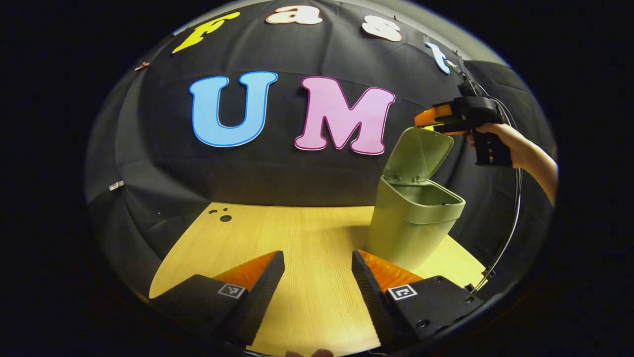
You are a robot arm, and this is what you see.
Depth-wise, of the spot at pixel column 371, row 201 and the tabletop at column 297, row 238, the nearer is the tabletop at column 297, row 238.
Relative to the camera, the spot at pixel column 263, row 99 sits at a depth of 42.6 centimetres.
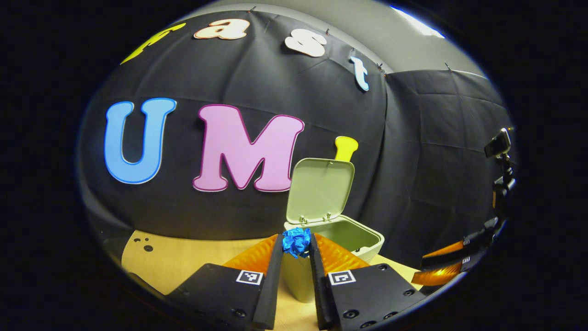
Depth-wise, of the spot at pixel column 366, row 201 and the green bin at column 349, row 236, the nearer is the green bin at column 349, row 236.
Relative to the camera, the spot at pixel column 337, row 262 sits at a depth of 8.1 centimetres.
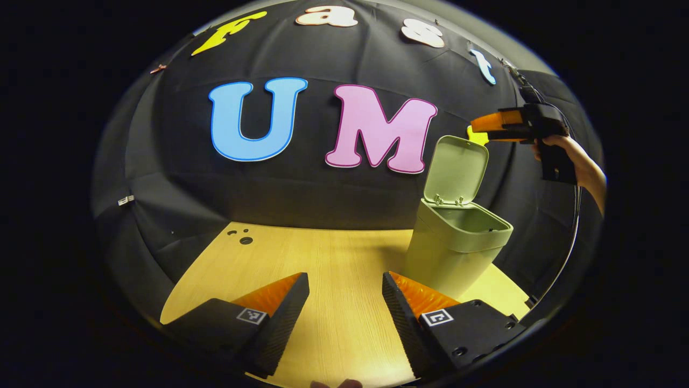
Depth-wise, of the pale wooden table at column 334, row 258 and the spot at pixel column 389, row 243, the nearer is the pale wooden table at column 334, row 258.
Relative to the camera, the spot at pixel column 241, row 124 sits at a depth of 41.3 centimetres.
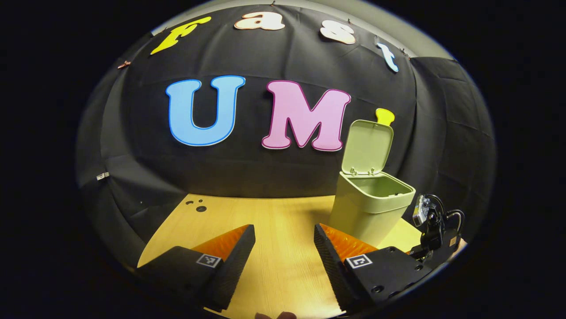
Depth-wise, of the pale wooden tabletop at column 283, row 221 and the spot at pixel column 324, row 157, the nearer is the pale wooden tabletop at column 283, row 221.
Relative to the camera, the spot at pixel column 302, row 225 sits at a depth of 50.9 centimetres.
